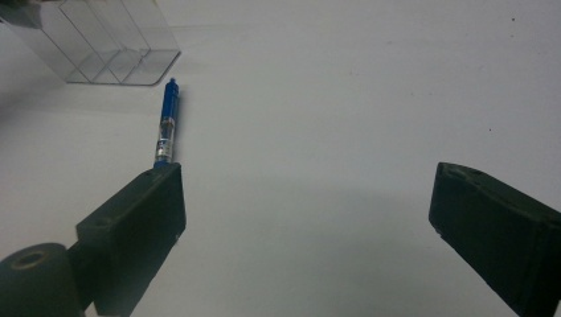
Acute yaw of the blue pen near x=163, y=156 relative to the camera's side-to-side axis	83°
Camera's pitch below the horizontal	52°
